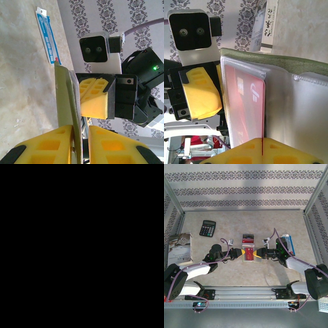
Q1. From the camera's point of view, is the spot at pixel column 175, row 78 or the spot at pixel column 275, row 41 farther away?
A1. The spot at pixel column 275, row 41.

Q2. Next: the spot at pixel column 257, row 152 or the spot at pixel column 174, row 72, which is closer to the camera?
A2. The spot at pixel column 257, row 152.

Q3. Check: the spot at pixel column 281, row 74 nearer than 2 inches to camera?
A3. Nope.

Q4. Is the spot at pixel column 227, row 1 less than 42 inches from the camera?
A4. Yep.

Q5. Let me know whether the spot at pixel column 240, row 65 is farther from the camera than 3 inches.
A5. Yep.

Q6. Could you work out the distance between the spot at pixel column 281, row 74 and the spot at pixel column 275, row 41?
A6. 17.3 inches.

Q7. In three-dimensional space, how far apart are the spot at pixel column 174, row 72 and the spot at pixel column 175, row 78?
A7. 0.3 inches.

